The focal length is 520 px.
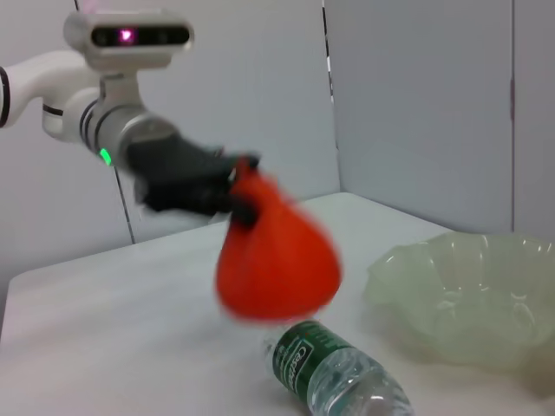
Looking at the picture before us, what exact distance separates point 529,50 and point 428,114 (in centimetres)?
18.7

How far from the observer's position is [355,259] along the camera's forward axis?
0.708m

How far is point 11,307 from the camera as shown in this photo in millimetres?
704

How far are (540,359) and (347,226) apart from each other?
1.368 ft

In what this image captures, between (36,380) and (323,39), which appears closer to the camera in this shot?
(36,380)

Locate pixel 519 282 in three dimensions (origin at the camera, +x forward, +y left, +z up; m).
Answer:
(0.551, -0.245, -0.076)

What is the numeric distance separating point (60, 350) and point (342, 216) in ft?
1.574

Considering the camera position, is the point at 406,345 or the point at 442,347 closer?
the point at 442,347

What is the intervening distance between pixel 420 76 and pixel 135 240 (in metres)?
0.528

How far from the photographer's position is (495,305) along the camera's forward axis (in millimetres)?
546

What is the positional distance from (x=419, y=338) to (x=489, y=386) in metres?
0.068

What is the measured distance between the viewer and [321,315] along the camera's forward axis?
57.5 cm

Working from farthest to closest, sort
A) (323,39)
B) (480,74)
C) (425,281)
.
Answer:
1. (323,39)
2. (480,74)
3. (425,281)

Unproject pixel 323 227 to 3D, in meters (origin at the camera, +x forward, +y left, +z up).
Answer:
(0.843, -0.065, -0.030)

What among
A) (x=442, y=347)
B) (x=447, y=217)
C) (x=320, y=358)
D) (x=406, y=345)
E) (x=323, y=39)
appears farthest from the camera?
(x=323, y=39)

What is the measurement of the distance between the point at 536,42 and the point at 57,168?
68.0 cm

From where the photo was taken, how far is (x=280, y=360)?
1.394ft

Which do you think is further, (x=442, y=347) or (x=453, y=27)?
(x=453, y=27)

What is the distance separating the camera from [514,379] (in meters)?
0.435

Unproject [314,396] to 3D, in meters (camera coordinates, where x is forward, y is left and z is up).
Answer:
(0.382, -0.022, -0.136)

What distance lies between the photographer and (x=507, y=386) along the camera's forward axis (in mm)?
427

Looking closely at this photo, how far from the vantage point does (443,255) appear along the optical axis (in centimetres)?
58.4

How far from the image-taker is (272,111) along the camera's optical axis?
93.1 cm
